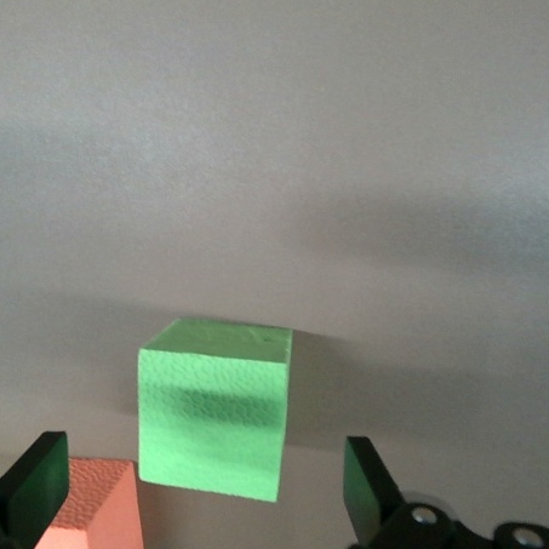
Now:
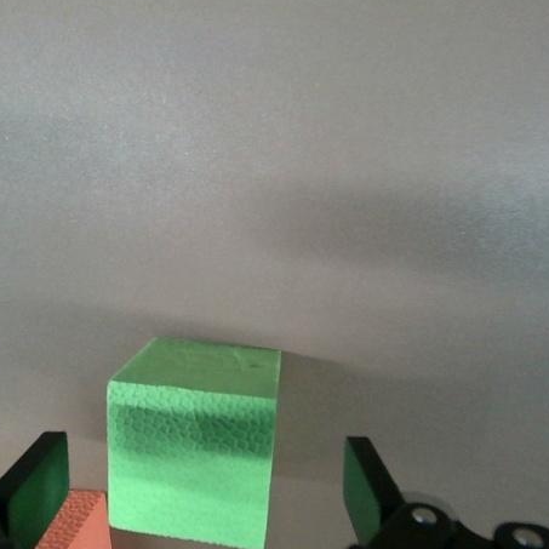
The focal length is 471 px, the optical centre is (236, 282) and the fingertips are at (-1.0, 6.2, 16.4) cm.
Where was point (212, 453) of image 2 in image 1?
[230, 412]
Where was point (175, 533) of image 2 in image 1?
[197, 486]
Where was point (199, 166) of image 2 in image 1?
[217, 163]
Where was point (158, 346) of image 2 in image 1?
[181, 324]
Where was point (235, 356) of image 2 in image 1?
[251, 333]
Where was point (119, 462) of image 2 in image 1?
[148, 421]
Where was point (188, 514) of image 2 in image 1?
[209, 468]
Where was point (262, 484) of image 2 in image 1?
[274, 440]
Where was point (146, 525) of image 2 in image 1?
[172, 478]
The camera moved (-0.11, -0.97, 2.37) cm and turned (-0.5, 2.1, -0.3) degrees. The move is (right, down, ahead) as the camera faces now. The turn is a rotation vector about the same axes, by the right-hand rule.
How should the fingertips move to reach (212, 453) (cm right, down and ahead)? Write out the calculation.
Match in image 1: (230, 412)
Lens distortion: small
With the camera's turn undone = (230, 412) rotated by (0.5, -2.1, 0.3) degrees = (212, 408)
Parallax in y = 408 - 453 = -45 px
Pixels from centre = 408 - 282 = 126 px
Depth = (focal length * move down - pixels from centre * move ahead) / parallax = (471 * (-0.97) - 126 * 2.37) / (-45) = (-456.87 - 298.62) / (-45) = -755.49 / (-45) = 16.8 cm
Right of the camera = (x - centre x) * depth / focal length = (212 - 236) * 16.8 / 471 = -0.9 cm
Down from the camera = (y - centre y) * depth / focal length = (453 - 282) * 16.8 / 471 = 6.1 cm
Offset = (right, down, depth) - fingertips = (-0.9, 6.1, 16.8) - (-1.0, 6.2, 16.4) = (0.1, -0.1, 0.4) cm
Would the fingertips close on that exact spot? yes
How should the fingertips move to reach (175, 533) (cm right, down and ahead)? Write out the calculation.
Match in image 1: (197, 486)
Lens distortion: small
With the camera's turn undone = (197, 486) rotated by (0.5, -2.1, 0.3) degrees = (179, 482)
Parallax in y = 482 - 533 = -51 px
Pixels from centre = 482 - 282 = 200 px
Depth = (focal length * move down - pixels from centre * move ahead) / parallax = (471 * (-0.97) - 200 * 2.37) / (-51) = (-456.87 - 474) / (-51) = -930.87 / (-51) = 18.3 cm
Right of the camera = (x - centre x) * depth / focal length = (175 - 236) * 18.3 / 471 = -2.4 cm
Down from the camera = (y - centre y) * depth / focal length = (533 - 282) * 18.3 / 471 = 9.8 cm
Offset = (right, down, depth) - fingertips = (-2.4, 9.8, 18.3) - (-1.0, 6.2, 16.4) = (-1.4, 3.6, 1.9) cm
Would the fingertips close on that exact spot? no
